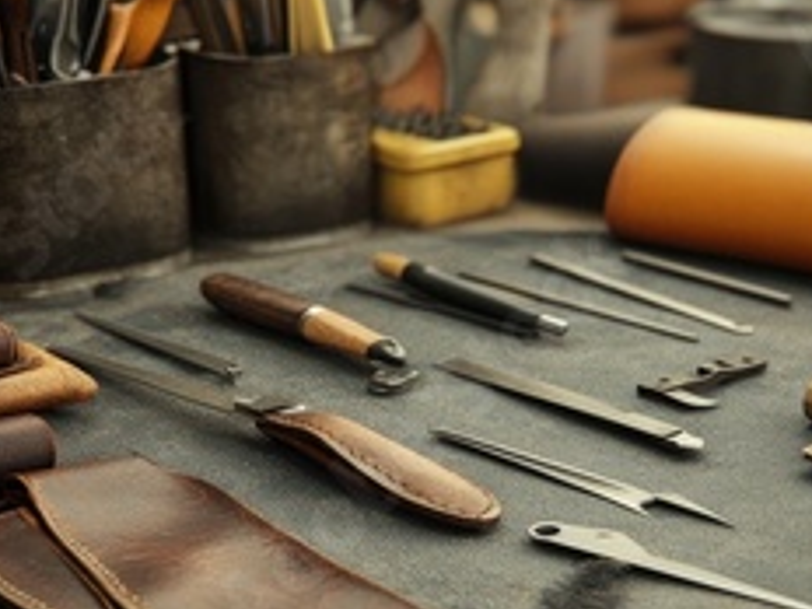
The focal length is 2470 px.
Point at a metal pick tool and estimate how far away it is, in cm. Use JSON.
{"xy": [670, 565], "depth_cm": 95.0}
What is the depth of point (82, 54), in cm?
124.6
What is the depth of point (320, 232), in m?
1.370
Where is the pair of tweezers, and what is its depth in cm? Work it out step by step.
Pixel: (579, 477)
Opposite edges: (432, 428), (729, 526)
Span in the image = sqrt((729 - 432)**2 + (526 - 428)**2) = 313 px
True span ~ 12.8 cm
Distance from the camera = focal length * true span / span in the image = 2470 * 12.8 / 313 = 101.0 cm
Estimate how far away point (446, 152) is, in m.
1.402
